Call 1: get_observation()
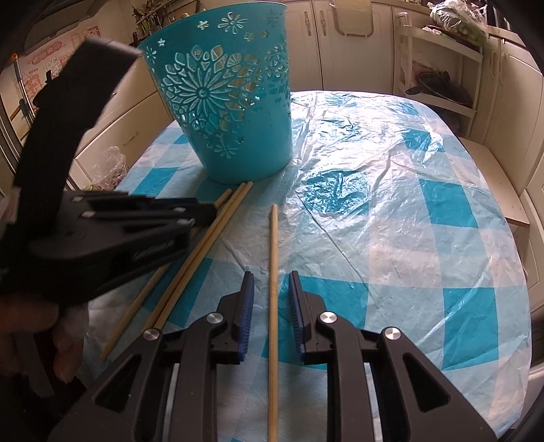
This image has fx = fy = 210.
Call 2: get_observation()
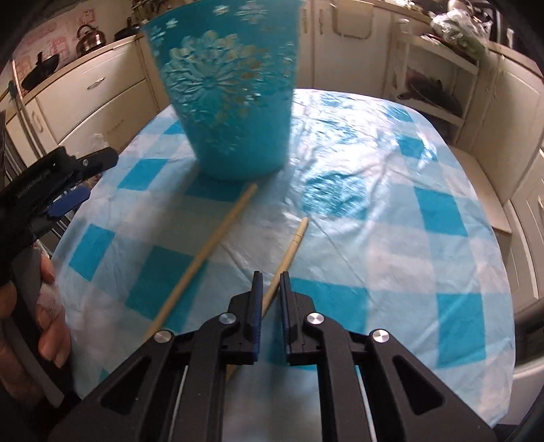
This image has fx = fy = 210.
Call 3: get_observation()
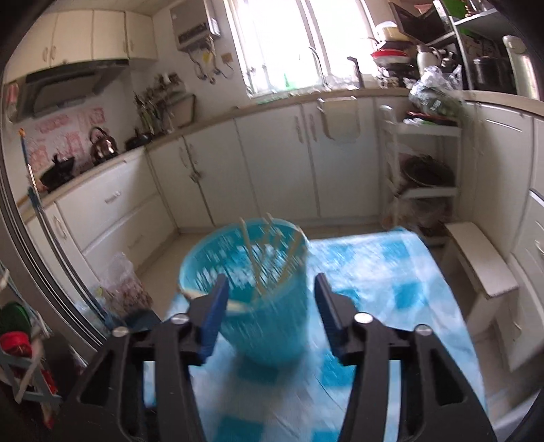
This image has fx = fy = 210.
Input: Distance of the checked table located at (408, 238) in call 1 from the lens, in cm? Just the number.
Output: 13.5
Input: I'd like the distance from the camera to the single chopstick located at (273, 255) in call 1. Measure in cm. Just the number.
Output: 14.7
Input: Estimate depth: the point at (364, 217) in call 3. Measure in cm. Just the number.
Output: 117.1
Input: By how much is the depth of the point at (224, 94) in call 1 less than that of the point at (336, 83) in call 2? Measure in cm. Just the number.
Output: 71.9
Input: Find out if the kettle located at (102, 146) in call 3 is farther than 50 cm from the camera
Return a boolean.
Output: True
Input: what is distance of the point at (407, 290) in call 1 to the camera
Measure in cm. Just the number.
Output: 11.2
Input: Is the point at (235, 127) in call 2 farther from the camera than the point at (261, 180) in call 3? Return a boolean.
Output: False
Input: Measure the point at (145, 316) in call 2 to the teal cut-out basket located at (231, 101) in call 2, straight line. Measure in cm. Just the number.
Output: 16.6
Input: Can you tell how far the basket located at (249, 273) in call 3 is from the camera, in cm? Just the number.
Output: 25.9
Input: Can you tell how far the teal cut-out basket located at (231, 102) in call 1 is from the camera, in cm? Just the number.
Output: 13.5
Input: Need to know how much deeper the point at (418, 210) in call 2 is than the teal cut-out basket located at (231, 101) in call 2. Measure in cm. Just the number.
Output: 3.2
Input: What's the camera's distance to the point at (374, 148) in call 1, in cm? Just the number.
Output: 20.6
